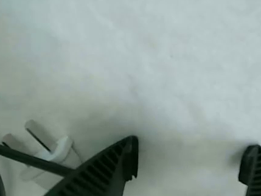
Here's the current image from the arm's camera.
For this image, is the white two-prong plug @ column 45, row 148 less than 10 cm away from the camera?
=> no
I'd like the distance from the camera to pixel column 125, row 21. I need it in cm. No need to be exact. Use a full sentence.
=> The distance from the camera to pixel column 125, row 21 is 12 cm.
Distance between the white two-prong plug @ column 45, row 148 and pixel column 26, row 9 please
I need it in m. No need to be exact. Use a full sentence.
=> The segment joining the white two-prong plug @ column 45, row 148 and pixel column 26, row 9 has a length of 0.07 m.
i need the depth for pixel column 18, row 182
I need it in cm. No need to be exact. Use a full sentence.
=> The range from the camera to pixel column 18, row 182 is 17 cm.
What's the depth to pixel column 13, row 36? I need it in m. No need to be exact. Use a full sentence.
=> The camera sees pixel column 13, row 36 at a depth of 0.13 m.
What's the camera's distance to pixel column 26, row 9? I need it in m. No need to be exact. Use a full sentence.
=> The depth of pixel column 26, row 9 is 0.13 m.
